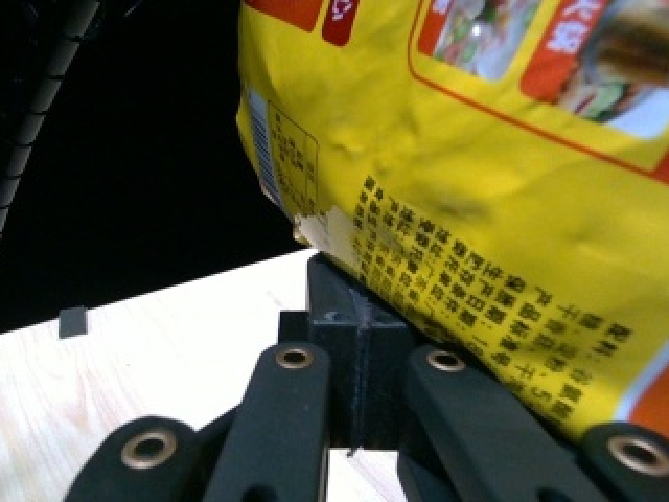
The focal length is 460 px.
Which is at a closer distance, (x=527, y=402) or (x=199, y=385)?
(x=527, y=402)

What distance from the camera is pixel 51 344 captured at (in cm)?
34.7

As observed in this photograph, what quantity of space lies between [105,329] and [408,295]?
362mm

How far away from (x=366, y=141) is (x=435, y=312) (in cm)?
2.9

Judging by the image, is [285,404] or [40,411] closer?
[285,404]

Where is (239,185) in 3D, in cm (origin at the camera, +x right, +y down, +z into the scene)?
(-17.8, -12.3, 83.6)

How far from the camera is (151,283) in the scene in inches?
32.50

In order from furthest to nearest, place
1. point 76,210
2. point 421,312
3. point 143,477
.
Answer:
point 76,210, point 421,312, point 143,477

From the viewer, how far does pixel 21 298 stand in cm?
71.6

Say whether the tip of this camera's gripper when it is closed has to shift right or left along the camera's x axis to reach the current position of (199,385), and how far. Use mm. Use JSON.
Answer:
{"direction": "left", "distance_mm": 95}

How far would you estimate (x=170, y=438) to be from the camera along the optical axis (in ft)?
0.182

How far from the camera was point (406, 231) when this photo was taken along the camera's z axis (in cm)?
7.1

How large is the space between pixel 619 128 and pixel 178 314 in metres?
0.388

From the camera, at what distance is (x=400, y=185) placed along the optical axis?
68 millimetres

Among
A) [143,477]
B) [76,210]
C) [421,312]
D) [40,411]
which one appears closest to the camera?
[143,477]

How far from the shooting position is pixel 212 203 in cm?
82.5

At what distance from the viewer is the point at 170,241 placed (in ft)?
2.665

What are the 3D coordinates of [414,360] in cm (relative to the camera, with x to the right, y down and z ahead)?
(1.2, 1.7, 7.1)

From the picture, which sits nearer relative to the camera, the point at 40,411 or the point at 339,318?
the point at 339,318

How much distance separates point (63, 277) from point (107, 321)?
44.7 centimetres

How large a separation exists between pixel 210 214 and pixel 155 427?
0.805 metres

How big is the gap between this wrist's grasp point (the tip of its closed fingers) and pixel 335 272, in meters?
0.015

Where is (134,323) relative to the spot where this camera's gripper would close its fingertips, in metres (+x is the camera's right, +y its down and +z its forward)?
(-0.172, 0.056, 0.266)

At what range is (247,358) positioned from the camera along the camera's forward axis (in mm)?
343

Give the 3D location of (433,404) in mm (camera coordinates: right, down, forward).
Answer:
(13, 21, 63)

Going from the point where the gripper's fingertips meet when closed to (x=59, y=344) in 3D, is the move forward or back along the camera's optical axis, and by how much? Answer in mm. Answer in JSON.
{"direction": "forward", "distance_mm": 235}

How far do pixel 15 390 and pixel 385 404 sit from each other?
1.066 ft
